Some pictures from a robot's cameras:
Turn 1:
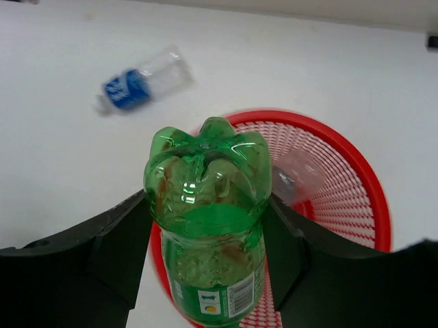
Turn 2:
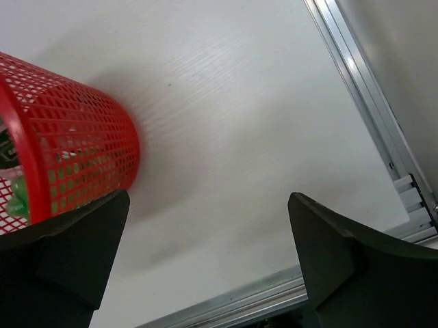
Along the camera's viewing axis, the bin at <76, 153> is 21.8 centimetres out.
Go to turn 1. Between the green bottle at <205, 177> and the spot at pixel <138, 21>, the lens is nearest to the green bottle at <205, 177>.
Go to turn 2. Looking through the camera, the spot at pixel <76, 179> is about 22.0 centimetres away.
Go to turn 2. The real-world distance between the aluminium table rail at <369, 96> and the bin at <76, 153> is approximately 34.0 centimetres.
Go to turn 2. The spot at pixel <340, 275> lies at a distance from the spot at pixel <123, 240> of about 38.1 centimetres.
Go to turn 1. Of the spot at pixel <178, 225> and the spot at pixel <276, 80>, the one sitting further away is the spot at pixel <276, 80>.
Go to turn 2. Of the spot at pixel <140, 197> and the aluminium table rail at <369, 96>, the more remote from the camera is the spot at pixel <140, 197>.
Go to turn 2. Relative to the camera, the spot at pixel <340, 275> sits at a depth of 8.5 centimetres.
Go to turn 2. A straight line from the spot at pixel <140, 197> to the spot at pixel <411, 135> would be 37.1 centimetres long.
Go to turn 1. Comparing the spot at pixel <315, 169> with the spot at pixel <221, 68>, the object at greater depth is the spot at pixel <221, 68>.
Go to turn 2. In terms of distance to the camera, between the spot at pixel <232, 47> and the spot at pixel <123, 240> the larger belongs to the spot at pixel <123, 240>.
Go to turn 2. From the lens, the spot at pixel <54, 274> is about 8.4 centimetres away.
